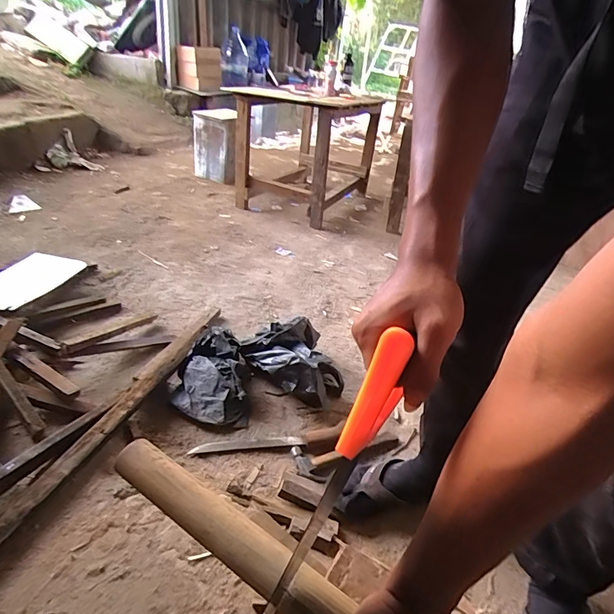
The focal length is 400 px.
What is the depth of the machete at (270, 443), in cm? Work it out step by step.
Opposite edges: (186, 454), (342, 429)
Real size ≈ 33.5 cm
Apparent size = √((342 − 186)² + (454 − 429)²) = 158 px
Depth = focal length × real size / apparent size = 400 × 33.5 / 158 = 84.8 cm
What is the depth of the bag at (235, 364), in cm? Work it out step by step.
Opposite edges: (170, 396), (342, 375)
Real size ≈ 42.7 cm
Apparent size = √((342 − 170)² + (396 − 375)²) = 173 px
Depth = focal length × real size / apparent size = 400 × 42.7 / 173 = 98.7 cm
